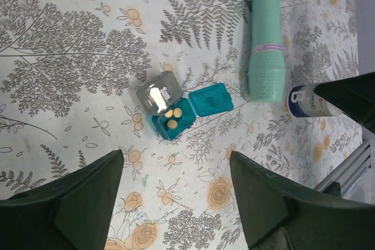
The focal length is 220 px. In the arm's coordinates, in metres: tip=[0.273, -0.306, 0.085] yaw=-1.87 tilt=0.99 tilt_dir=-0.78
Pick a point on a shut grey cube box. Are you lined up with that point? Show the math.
Shut grey cube box: at (160, 93)
Spot straight below the gripper: (129, 144)
Error right in the image: about 0.019 m
Error up in the image: about 0.048 m
Image right, in the arm's axes = (cos(yaw), sin(yaw)) = (cos(-1.87), sin(-1.87)) = (-0.295, -0.956)
Image up, in the arm's axes = (-sin(yaw), cos(yaw)) = (0.956, -0.295)
Move = error right * image right + error up * image up = 0.019 * (-0.295, -0.956) + 0.048 * (0.956, -0.295) = (0.040, -0.032) m
New position = tip + move = (0.273, -0.306) + (0.040, -0.032) = (0.313, -0.338) m
Length of the move = sqrt(0.040^2 + (-0.032)^2) = 0.051 m
Lined up (within 0.02 m)? 0.051 >= 0.02, so no
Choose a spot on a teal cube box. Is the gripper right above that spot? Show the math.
Teal cube box: at (178, 127)
Spot straight below the gripper: (129, 144)
Error right in the image: about 0.047 m
Error up in the image: about 0.016 m
Image right, in the arm's axes = (cos(yaw), sin(yaw)) = (cos(-1.87), sin(-1.87)) = (-0.295, -0.956)
Image up, in the arm's axes = (-sin(yaw), cos(yaw)) = (0.956, -0.295)
Move = error right * image right + error up * image up = 0.047 * (-0.295, -0.956) + 0.016 * (0.956, -0.295) = (0.001, -0.050) m
New position = tip + move = (0.273, -0.306) + (0.001, -0.050) = (0.274, -0.356) m
Length of the move = sqrt(0.001^2 + (-0.050)^2) = 0.050 m
Lined up (within 0.02 m)? 0.050 >= 0.02, so no
